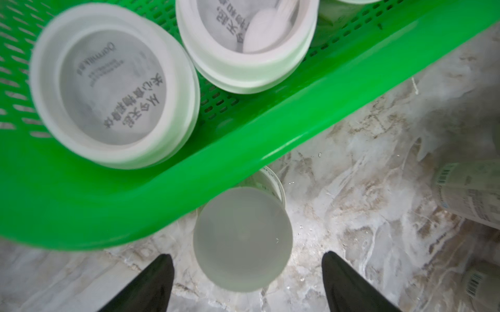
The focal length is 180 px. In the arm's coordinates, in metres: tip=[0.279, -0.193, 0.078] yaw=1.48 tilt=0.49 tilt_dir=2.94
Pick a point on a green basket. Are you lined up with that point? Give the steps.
Green basket: pixel (72, 204)
Spot straight below the gripper: (247, 261)
Gap right in the image ≈ -0.073 m
Gap up in the image ≈ 0.034 m
Image right, in the arm's axes = (cos(yaw), sin(yaw)) = (cos(1.48), sin(1.48)) = (0.091, 0.996)
Image up, in the arm's axes = (-sin(yaw), cos(yaw)) = (-0.996, 0.091)
Move = gap right * image right + gap up * image up = -0.073 * (0.091, 0.996) + 0.034 * (-0.996, 0.091) = (-0.041, -0.070) m
Target = tip + move = (0.279, -0.193) + (-0.041, -0.070) = (0.238, -0.263) m
Length of the move = sqrt((-0.041)^2 + (-0.070)^2) = 0.081 m
Lined up (within 0.02 m)? 0.081 >= 0.02, so no
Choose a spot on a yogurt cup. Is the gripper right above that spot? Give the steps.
Yogurt cup: pixel (115, 87)
Spot straight below the gripper: (247, 261)
Gap right in the image ≈ -0.064 m
Gap up in the image ≈ 0.086 m
Image right, in the arm's axes = (cos(yaw), sin(yaw)) = (cos(1.48), sin(1.48)) = (0.091, 0.996)
Image up, in the arm's axes = (-sin(yaw), cos(yaw)) = (-0.996, 0.091)
Move = gap right * image right + gap up * image up = -0.064 * (0.091, 0.996) + 0.086 * (-0.996, 0.091) = (-0.091, -0.056) m
Target = tip + move = (0.279, -0.193) + (-0.091, -0.056) = (0.188, -0.249) m
Length of the move = sqrt((-0.091)^2 + (-0.056)^2) = 0.107 m
Lined up (within 0.02 m)? 0.107 >= 0.02, so no
